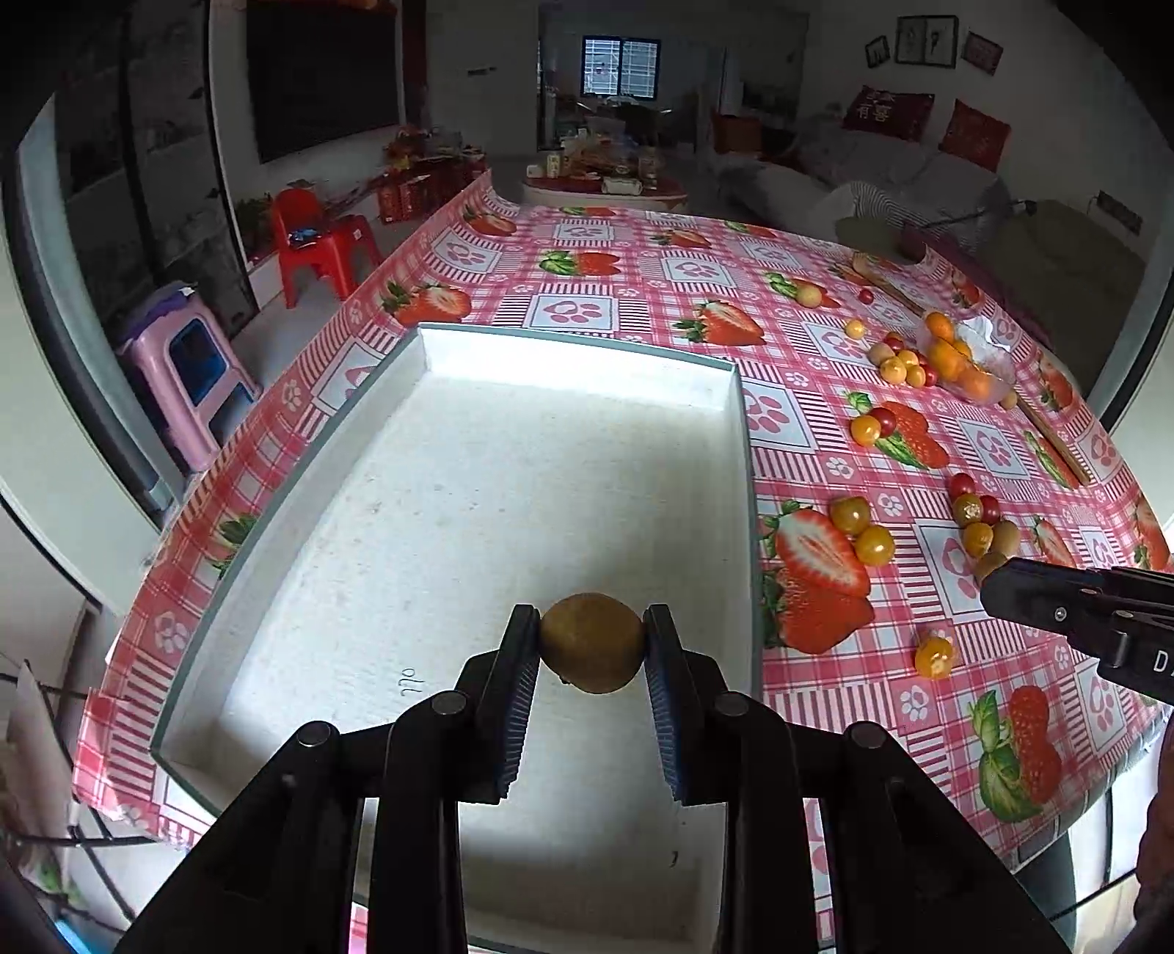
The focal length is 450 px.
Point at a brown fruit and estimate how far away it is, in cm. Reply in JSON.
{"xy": [593, 643], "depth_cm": 10.7}
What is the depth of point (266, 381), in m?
1.199
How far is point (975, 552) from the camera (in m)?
0.204
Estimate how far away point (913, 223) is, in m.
1.019
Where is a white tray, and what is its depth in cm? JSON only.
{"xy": [739, 456], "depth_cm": 21.2}
